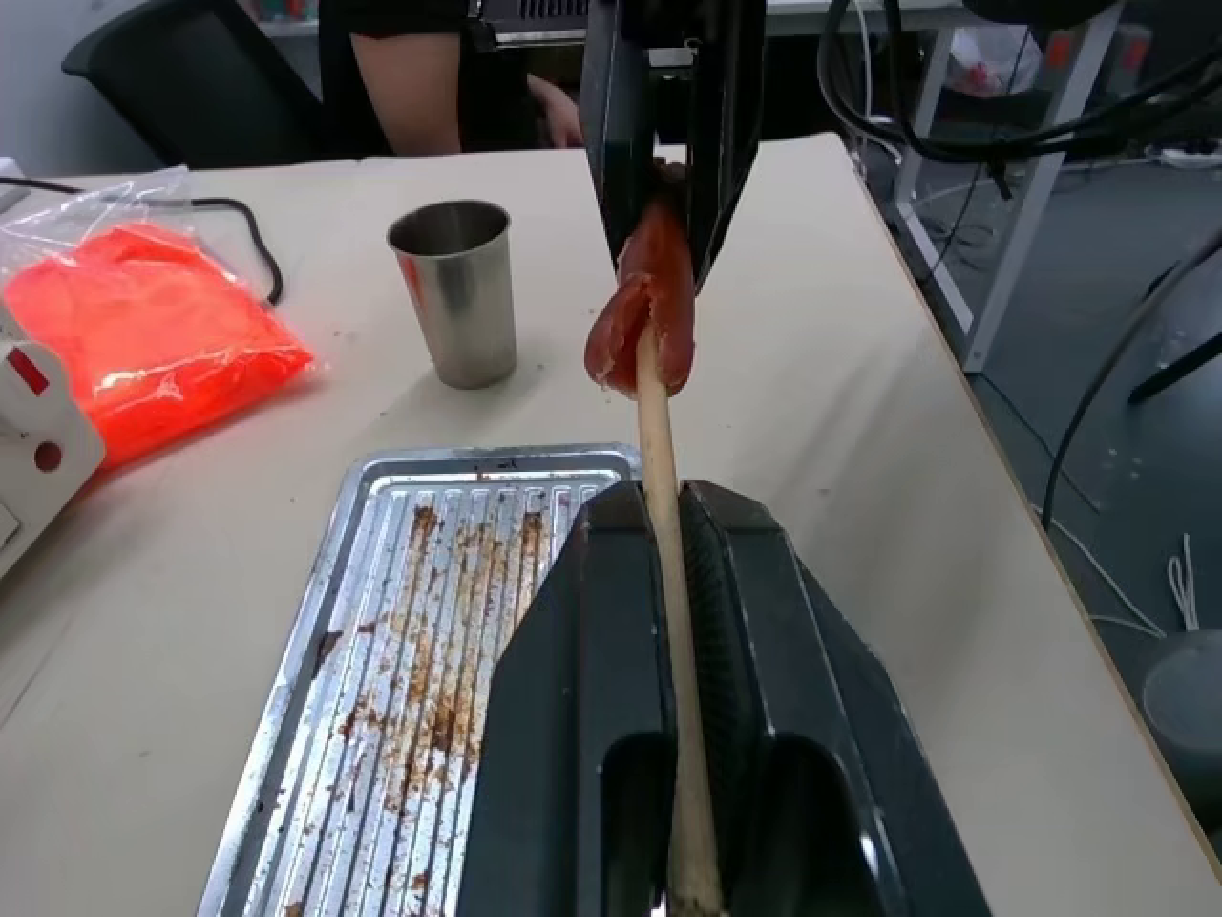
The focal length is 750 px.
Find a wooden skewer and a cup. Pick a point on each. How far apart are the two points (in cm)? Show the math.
Wooden skewer: pixel (694, 889), depth ≈ 6.4 cm
Cup: pixel (472, 354), depth ≈ 38.4 cm
Gap across the image ≈ 11.9 cm
Depth gap = 38.4 - 6.4 = 32.0 cm
Total distance = √(gap across the image² + depth gap²) = √(11.9² + 32.0²) = 34.1 cm
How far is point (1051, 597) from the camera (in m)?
0.28
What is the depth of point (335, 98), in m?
0.86
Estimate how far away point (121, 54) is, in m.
0.81
